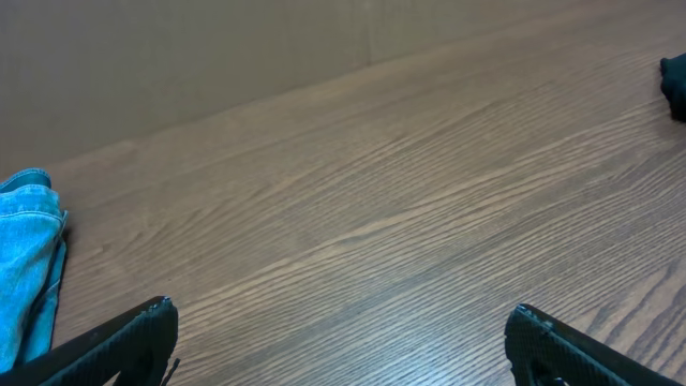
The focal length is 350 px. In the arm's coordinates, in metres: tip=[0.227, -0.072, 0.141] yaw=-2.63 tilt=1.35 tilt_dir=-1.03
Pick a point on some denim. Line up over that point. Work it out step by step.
Denim: at (32, 216)
Where the gripper would land: below the image
Offset right in the image ≈ -0.308 m
Offset up in the image ≈ 0.185 m
Image right, in the arm's axes = (cos(yaw), sin(yaw)) = (cos(-2.63), sin(-2.63)) = (-0.872, -0.490)
Image up, in the arm's axes = (-sin(yaw), cos(yaw)) = (0.490, -0.872)
Move = offset right * image right + offset up * image up = -0.308 * (-0.872, -0.490) + 0.185 * (0.490, -0.872) = (0.359, -0.010) m
Target = tip + move = (0.227, -0.072) + (0.359, -0.010) = (0.586, -0.082) m
Distance to move = sqrt(0.359^2 + (-0.010)^2) = 0.359 m
Lined up before moving (within 0.02 m)? 0.359 >= 0.02, so no
